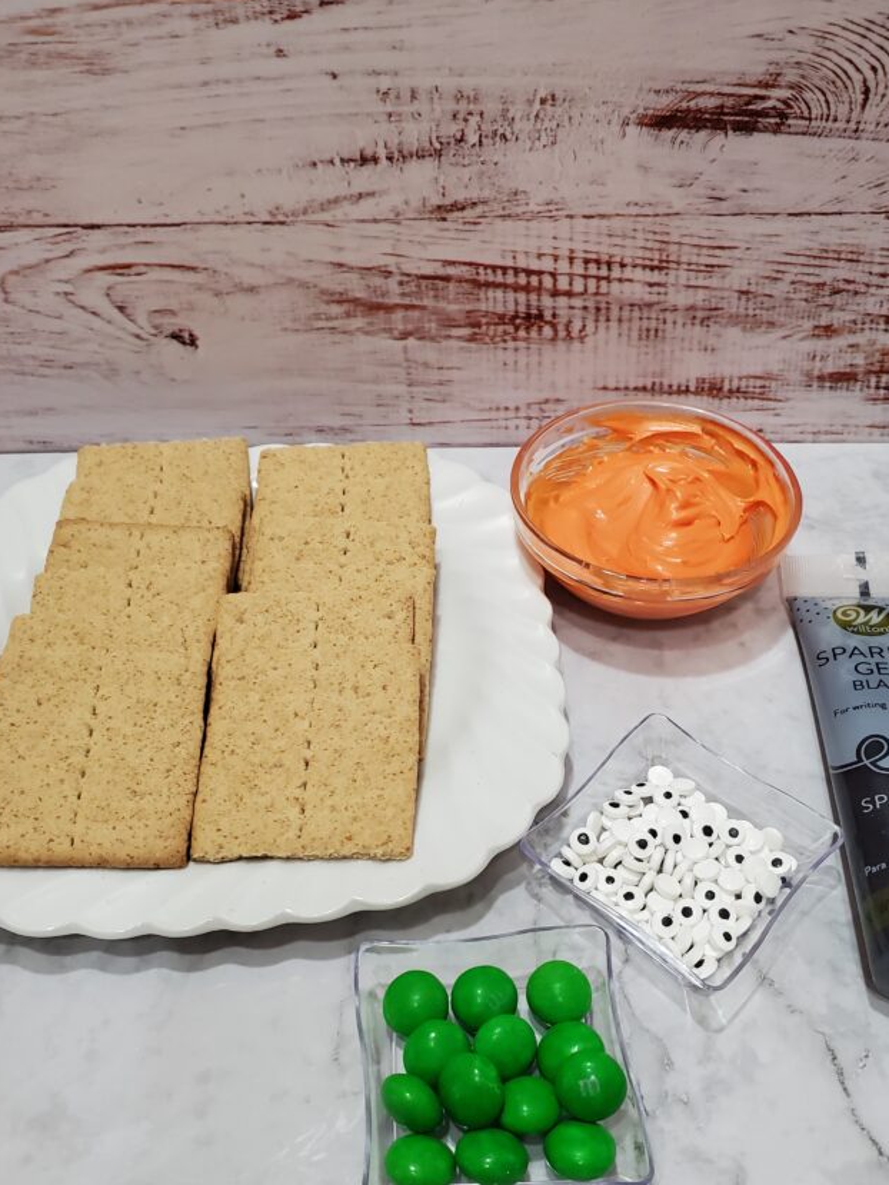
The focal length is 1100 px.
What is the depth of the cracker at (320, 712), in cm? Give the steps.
Opposite edges: (307, 597), (307, 860)
True size ≈ 7.2 cm
Size in pixels = 860 − 597 = 263 px
Distance from the camera = focal length × true size / size in pixels = 1100 × 7.2 / 263 = 30.1 cm
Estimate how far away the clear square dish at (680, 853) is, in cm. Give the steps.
Opposite edges: (590, 775), (776, 922)
True size ≈ 6.3 cm
Size in pixels = √((776 − 590)² + (922 − 775)²) = 237 px
Distance from the camera = focal length × true size / size in pixels = 1100 × 6.3 / 237 = 29.2 cm
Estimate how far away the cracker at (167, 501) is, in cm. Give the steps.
Opposite edges: (75, 464), (249, 505)
True size ≈ 5.9 cm
Size in pixels = √((249 − 75)² + (505 − 464)²) = 179 px
Distance from the camera = focal length × true size / size in pixels = 1100 × 5.9 / 179 = 36.3 cm
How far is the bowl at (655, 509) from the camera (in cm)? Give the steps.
Opposite edges: (513, 509), (802, 509)
True size ≈ 9.5 cm
Size in pixels = 802 − 513 = 289 px
Distance from the camera = focal length × true size / size in pixels = 1100 × 9.5 / 289 = 36.2 cm
